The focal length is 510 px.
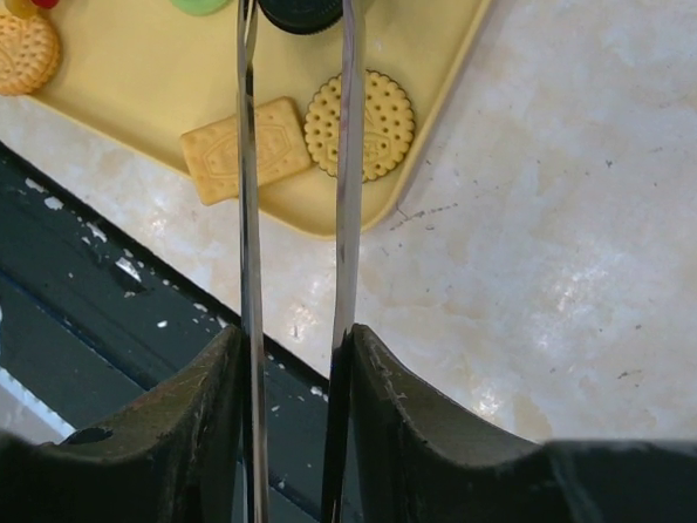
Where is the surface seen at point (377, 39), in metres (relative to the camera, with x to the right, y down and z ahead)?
(0.013, -0.099, 0.227)

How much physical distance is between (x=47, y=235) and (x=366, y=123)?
19.7cm

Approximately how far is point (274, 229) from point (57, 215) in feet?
0.436

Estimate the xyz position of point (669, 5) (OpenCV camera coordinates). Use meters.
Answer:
(0.126, -0.101, 0.207)

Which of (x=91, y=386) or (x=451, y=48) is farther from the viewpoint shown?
(x=91, y=386)

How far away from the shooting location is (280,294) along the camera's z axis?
26.0 cm

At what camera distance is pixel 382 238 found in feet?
0.803

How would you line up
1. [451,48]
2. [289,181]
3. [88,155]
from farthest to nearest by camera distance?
1. [88,155]
2. [289,181]
3. [451,48]

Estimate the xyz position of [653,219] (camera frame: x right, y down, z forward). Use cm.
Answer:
(12.7, -1.7, 22.0)

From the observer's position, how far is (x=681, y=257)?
0.721 ft

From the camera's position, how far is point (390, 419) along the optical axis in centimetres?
8.2

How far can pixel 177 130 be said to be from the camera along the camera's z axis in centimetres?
25.5

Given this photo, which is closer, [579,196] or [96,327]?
[579,196]

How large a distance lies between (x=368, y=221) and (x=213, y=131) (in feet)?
0.272

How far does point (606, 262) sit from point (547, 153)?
2.11 inches

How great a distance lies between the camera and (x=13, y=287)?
289mm

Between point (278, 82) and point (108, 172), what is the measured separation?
11.0 centimetres

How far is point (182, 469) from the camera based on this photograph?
0.063 meters

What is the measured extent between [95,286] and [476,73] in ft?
0.754

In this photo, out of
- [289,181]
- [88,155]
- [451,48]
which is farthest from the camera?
[88,155]

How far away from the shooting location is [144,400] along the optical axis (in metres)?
0.088

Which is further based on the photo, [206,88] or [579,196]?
[206,88]

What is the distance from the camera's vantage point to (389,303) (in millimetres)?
249
